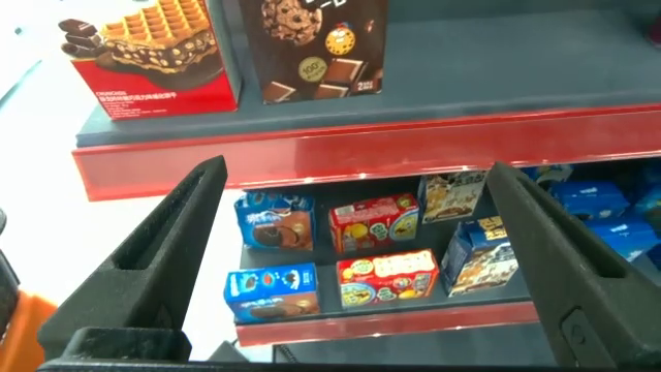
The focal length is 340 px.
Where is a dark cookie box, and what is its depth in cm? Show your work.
Location: (314, 47)
Opposite edges: (251, 52), (383, 52)
Size in the image = 383 - 251 = 132 px
Real size ≈ 8.6 cm
Distance = focal length · real size / size in the image = 340 · 8.6 / 132 = 22.2 cm
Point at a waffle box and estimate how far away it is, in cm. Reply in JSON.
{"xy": [150, 52], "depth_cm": 20.6}
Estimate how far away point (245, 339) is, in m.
0.533
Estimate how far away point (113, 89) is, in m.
0.224
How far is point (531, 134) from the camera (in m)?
0.237
